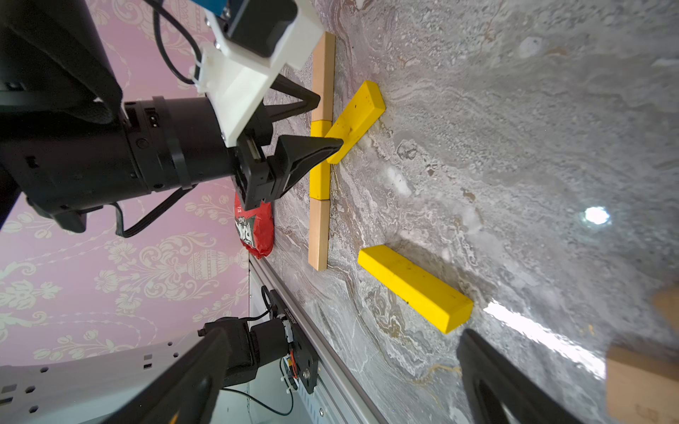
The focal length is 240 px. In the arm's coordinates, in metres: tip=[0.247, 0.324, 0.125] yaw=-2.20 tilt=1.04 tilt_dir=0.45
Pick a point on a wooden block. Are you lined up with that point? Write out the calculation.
Wooden block: pixel (430, 296)
Spot straight below the gripper: (482, 286)
Gap right in the image ≈ -0.021 m
Gap up in the image ≈ -0.008 m
Image right, in the arm's axes = (cos(yaw), sin(yaw)) = (cos(-2.20), sin(-2.20)) = (-0.589, -0.808)
Image up, in the arm's axes = (-sin(yaw), cos(yaw)) = (0.808, -0.589)
Move = gap right × image right + gap up × image up = -0.021 × (-0.589, -0.808) + (-0.008) × (0.808, -0.589) = (0.006, 0.022) m
Target = tip + move = (0.247, 0.324) + (0.006, 0.022) = (0.253, 0.346) m
Distance to move = √(0.006² + 0.022²) = 0.023 m
Lined up (within 0.02 m)? 0.023 ≥ 0.02, so no
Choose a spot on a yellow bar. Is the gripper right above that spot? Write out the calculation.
Yellow bar: pixel (366, 108)
Spot straight below the gripper: (482, 286)
Gap right in the image ≈ -0.093 m
Gap up in the image ≈ 0.130 m
Image right, in the arm's axes = (cos(yaw), sin(yaw)) = (cos(-2.20), sin(-2.20)) = (-0.589, -0.808)
Image up, in the arm's axes = (-sin(yaw), cos(yaw)) = (0.808, -0.589)
Move = gap right × image right + gap up × image up = -0.093 × (-0.589, -0.808) + 0.130 × (0.808, -0.589) = (0.160, -0.001) m
Target = tip + move = (0.247, 0.324) + (0.160, -0.001) = (0.407, 0.323) m
Distance to move = √(0.160² + (-0.001)²) = 0.160 m
Lined up (within 0.02 m)? 0.160 ≥ 0.02, so no
